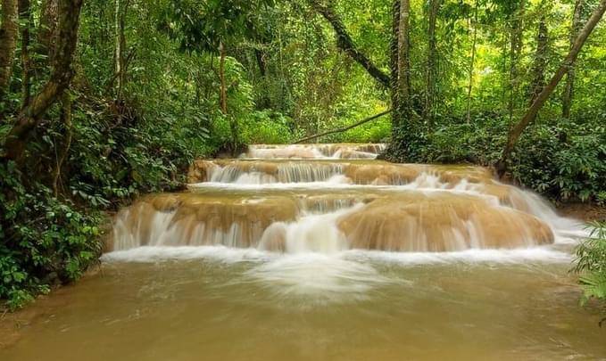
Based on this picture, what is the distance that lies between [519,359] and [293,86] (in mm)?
13943

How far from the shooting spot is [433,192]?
6838 millimetres

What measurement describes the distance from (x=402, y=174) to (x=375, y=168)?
1.75 feet

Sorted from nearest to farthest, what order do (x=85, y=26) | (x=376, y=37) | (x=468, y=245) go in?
(x=468, y=245)
(x=85, y=26)
(x=376, y=37)

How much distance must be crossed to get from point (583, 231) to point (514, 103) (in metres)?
3.04

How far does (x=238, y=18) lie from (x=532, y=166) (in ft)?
20.8

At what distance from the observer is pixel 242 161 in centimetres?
866

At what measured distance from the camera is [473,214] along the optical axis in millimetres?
5490

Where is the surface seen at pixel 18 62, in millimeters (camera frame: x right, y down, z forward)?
(-3052, -1263, 4432)

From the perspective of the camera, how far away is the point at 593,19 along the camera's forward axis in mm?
6132

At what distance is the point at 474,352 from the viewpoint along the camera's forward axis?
2580mm

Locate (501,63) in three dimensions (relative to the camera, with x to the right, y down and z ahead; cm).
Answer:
(515, -304, 1077)

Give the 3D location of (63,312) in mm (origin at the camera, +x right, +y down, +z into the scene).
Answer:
(-1902, 1050, 3286)

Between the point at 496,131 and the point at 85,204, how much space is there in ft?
26.0

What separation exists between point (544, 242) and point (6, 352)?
19.1 ft

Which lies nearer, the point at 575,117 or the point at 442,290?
the point at 442,290

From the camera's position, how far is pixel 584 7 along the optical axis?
7873 mm

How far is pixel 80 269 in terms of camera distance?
4063mm

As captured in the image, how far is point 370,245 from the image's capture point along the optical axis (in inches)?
205

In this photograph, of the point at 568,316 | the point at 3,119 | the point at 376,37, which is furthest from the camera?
the point at 376,37

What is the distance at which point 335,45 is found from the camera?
11779 mm

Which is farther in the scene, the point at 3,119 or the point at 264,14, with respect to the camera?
the point at 264,14

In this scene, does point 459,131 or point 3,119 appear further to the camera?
point 459,131
